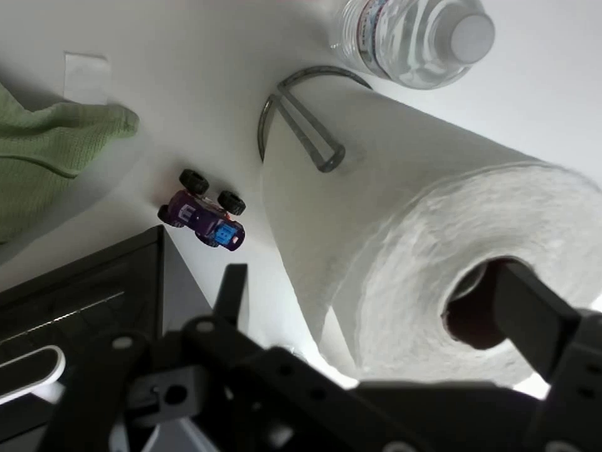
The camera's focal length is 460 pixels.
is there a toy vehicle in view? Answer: Yes, there's a small purple toy vehicle with black wheels.
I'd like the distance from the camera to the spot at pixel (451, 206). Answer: 169 millimeters
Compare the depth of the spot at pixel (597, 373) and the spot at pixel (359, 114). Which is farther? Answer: The spot at pixel (359, 114)
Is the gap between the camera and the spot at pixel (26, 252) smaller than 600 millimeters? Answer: Yes
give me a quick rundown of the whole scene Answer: A white surface holds a big roll of white paper towels, a clear bottle with a white cap, a small toy vehicle and a green cloth. A dark boxy item with a silver handle sits at the lower left. Black gripper parts cover much of the bottom edge.
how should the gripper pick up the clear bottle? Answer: Gently by the sides, without crushing it.
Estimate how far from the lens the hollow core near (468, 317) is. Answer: 203 millimeters
